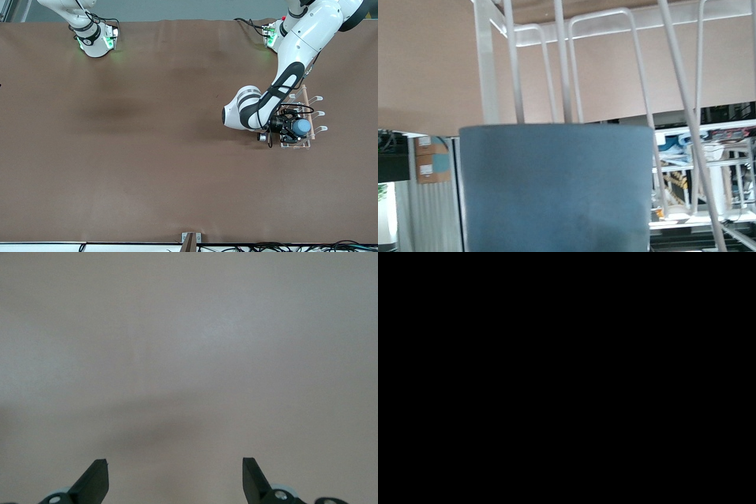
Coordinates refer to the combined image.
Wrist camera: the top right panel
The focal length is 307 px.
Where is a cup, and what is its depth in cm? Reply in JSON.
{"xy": [556, 220], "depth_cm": 8.6}
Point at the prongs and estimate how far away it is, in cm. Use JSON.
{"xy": [564, 55], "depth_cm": 13.8}
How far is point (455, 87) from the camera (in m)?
0.379
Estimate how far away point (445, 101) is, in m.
0.444
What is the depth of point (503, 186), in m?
0.088
